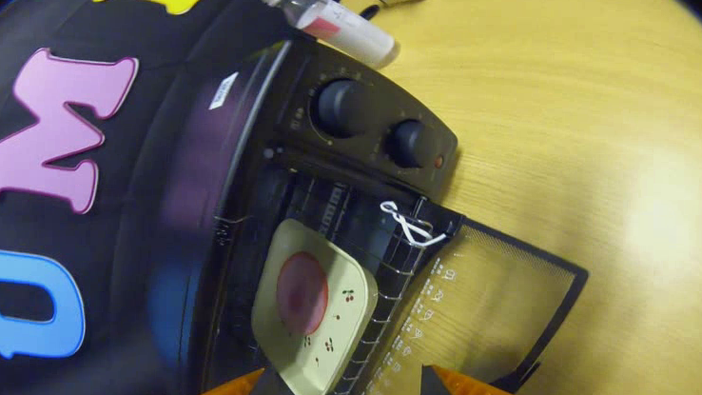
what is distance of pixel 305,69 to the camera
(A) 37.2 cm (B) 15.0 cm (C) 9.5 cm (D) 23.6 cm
B

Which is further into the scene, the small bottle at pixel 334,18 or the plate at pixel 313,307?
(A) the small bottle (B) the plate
A

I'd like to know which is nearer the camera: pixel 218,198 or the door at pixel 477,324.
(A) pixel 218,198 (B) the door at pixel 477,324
A

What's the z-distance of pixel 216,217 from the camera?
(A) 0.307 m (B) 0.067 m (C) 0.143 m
C

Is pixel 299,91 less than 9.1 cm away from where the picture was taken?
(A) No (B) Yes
A

